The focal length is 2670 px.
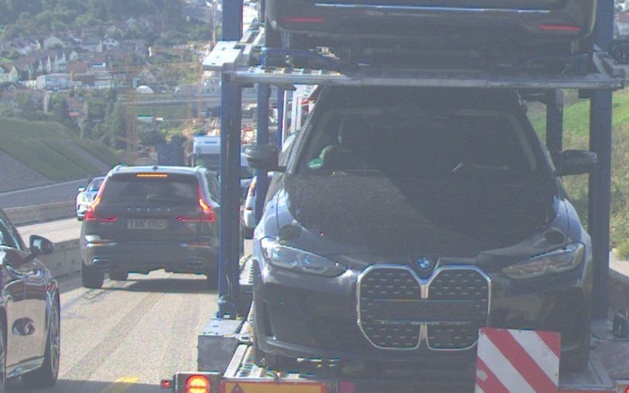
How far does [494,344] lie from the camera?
43.0ft

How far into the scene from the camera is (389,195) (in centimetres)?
1580

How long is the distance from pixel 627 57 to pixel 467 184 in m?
2.18

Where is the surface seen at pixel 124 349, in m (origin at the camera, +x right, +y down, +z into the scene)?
(-1.63, 1.30, 22.93)

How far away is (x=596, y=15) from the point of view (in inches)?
556

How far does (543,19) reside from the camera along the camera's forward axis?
1414 cm

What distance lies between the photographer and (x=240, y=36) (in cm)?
1419

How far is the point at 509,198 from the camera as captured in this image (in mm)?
14068

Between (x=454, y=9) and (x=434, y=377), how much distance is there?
2.24 m

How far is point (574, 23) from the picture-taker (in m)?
14.1

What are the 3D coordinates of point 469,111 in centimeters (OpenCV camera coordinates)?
(89, -49, 1537)

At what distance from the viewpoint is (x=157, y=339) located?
24.2 metres

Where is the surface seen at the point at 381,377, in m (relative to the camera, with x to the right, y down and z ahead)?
(0.38, 1.03, 15.26)

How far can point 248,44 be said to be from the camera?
16.0 metres
